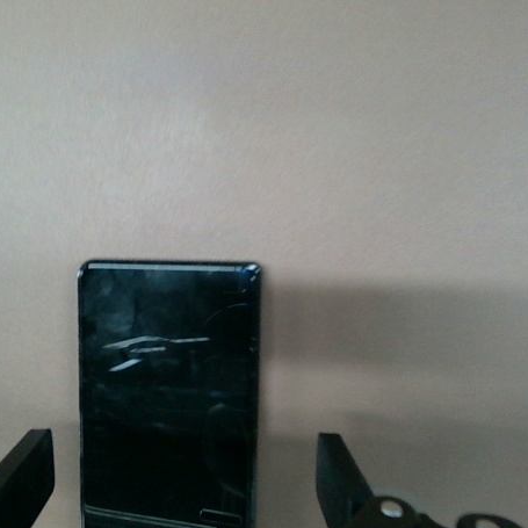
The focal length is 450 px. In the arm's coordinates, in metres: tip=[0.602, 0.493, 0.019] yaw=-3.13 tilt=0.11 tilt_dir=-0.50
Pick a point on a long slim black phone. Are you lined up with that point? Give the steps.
Long slim black phone: at (168, 407)
Where the gripper would land: (195, 425)
Gap right in the image: about -0.010 m
Gap up in the image: about 0.007 m
Image right, in the arm's axes = (cos(yaw), sin(yaw)) = (cos(-3.13), sin(-3.13)) = (-1.000, -0.012)
Image up, in the arm's axes = (-sin(yaw), cos(yaw)) = (0.012, -1.000)
Move = gap right * image right + gap up * image up = -0.010 * (-1.000, -0.012) + 0.007 * (0.012, -1.000) = (0.010, -0.007) m
Target = tip + move = (0.602, 0.493) + (0.010, -0.007) = (0.612, 0.486) m
Length of the move = sqrt(0.010^2 + (-0.007)^2) = 0.012 m
Lined up (within 0.02 m)? 0.012 < 0.02, so yes
